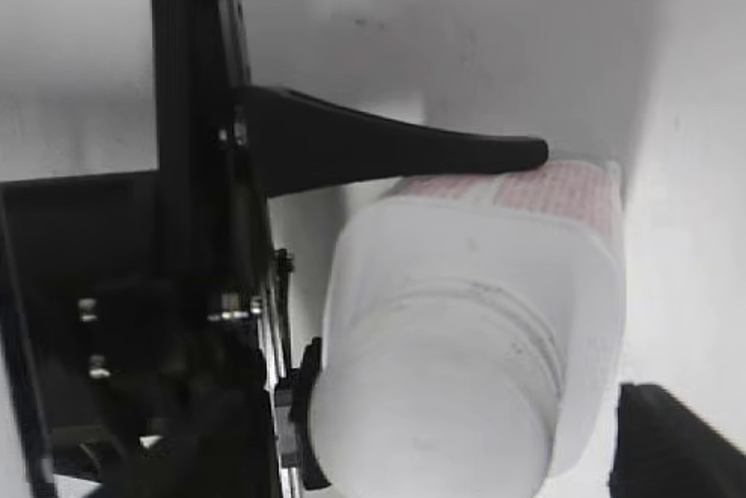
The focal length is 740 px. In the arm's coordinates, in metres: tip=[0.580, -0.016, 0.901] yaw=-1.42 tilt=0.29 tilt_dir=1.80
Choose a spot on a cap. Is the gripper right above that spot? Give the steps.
Cap: at (430, 426)
Spot straight below the gripper: (434, 441)
Offset right in the picture ≈ 0.001 m
Offset up in the picture ≈ 0.009 m
Picture right, in the arm's axes = (cos(yaw), sin(yaw)) = (cos(-1.42), sin(-1.42)) = (0.150, -0.989)
Picture up, in the arm's axes = (-sin(yaw), cos(yaw)) = (0.989, 0.150)
Move = offset right × picture right + offset up × picture up = 0.001 × (0.150, -0.989) + 0.009 × (0.989, 0.150) = (0.009, 0.000) m
Goal = tip + move = (0.580, -0.016) + (0.009, 0.000) = (0.589, -0.016) m
Distance to move = √(0.009² + 0.000²) = 0.009 m
Lined up (within 0.02 m)? 0.009 < 0.02, so yes
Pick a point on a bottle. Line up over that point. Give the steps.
Bottle: at (561, 252)
Spot straight below the gripper: (434, 441)
Offset right in the picture ≈ 0.015 m
Offset up in the picture ≈ 0.025 m
Picture right, in the arm's axes = (cos(yaw), sin(yaw)) = (cos(-1.42), sin(-1.42)) = (0.150, -0.989)
Picture up, in the arm's axes = (-sin(yaw), cos(yaw)) = (0.989, 0.150)
Move = offset right × picture right + offset up × picture up = 0.015 × (0.150, -0.989) + 0.025 × (0.989, 0.150) = (0.027, -0.011) m
Goal = tip + move = (0.580, -0.016) + (0.027, -0.011) = (0.607, -0.027) m
Distance to move = √(0.027² + (-0.011)²) = 0.029 m
Already lined up (within 0.02 m)? 0.029 ≥ 0.02, so no
